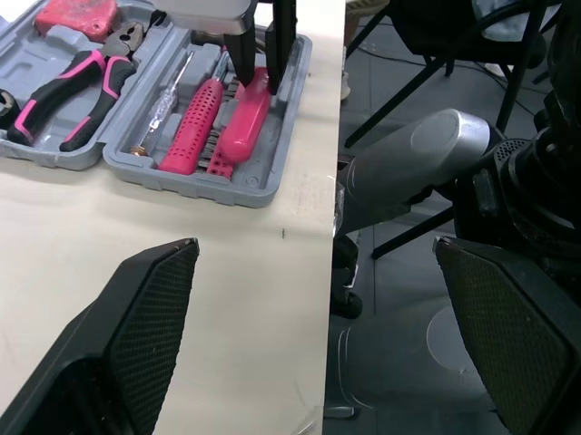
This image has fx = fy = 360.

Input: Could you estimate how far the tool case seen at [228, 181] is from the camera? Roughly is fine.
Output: 230 millimeters
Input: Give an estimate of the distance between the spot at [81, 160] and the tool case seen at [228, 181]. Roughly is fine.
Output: 98 millimeters
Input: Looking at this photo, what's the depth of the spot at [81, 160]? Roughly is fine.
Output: 230 millimeters
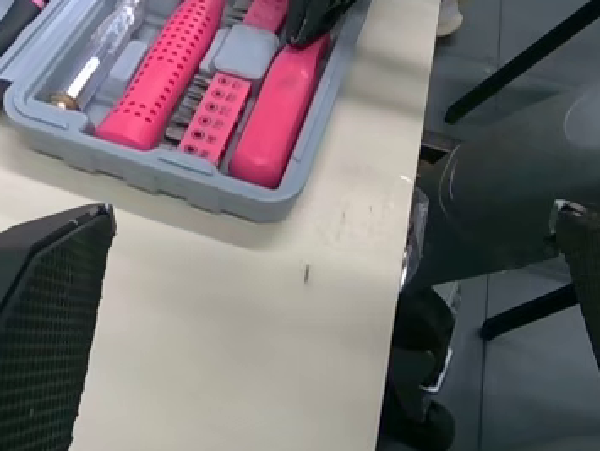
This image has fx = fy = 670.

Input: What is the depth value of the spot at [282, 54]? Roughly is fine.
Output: 272 millimeters
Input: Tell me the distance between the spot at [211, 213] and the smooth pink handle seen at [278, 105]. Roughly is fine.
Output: 51 millimeters
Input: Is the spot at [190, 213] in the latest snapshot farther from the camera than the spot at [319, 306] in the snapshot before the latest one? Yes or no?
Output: yes
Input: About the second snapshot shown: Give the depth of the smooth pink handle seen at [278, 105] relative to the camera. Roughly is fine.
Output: 258 millimeters
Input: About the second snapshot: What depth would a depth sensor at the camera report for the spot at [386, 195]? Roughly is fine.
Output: 263 millimeters
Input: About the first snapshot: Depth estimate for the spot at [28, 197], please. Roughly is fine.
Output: 227 millimeters
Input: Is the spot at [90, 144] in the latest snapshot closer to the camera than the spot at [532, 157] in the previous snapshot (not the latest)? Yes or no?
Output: yes
